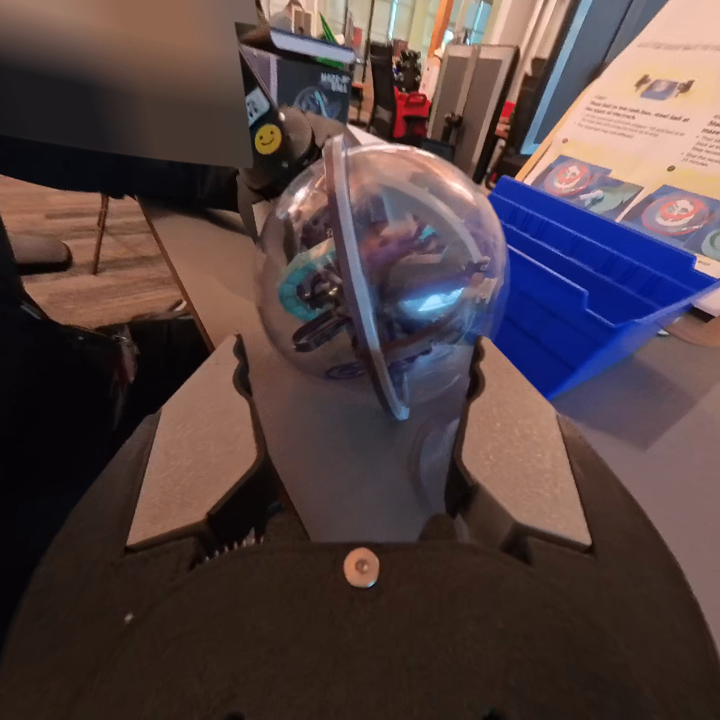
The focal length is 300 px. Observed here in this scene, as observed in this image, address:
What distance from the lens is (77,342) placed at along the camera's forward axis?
0.331m

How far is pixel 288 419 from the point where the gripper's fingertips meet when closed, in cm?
9.6

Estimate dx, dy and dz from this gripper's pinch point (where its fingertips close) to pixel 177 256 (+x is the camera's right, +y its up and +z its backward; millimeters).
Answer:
(-201, 100, -180)

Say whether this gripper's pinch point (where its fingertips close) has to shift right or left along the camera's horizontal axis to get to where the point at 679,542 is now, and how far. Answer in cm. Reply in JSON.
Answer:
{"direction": "right", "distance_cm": 20.7}

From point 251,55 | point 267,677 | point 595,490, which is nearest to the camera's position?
point 267,677

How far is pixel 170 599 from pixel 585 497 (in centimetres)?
8.0

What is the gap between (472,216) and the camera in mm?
138

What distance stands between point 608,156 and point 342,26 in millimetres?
6501

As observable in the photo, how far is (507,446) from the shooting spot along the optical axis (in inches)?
3.01

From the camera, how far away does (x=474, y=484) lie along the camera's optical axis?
6.7 centimetres

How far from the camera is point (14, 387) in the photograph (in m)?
0.242

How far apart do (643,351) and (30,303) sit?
2.086 ft

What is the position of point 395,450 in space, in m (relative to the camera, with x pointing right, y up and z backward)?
(0.024, -0.062, -0.209)

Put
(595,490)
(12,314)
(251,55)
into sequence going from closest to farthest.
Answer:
(595,490) < (12,314) < (251,55)

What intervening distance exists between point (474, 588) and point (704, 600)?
0.241 m

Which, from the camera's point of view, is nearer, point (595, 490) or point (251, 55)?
point (595, 490)

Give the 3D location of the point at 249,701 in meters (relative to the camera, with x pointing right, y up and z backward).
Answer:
(-0.014, -0.042, -0.037)

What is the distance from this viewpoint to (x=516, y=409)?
0.088 m

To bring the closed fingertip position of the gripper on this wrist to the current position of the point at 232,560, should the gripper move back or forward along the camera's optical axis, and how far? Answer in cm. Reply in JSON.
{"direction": "back", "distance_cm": 10.3}

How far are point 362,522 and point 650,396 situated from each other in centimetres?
31.2

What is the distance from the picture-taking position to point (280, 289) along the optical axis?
0.480ft

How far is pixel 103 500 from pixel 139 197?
507 mm

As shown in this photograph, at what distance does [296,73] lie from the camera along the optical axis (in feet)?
1.758

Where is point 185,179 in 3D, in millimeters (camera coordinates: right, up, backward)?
(-224, 231, -387)

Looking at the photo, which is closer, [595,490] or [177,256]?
[595,490]

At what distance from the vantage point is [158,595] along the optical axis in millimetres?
49

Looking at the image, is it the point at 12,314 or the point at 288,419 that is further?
the point at 12,314
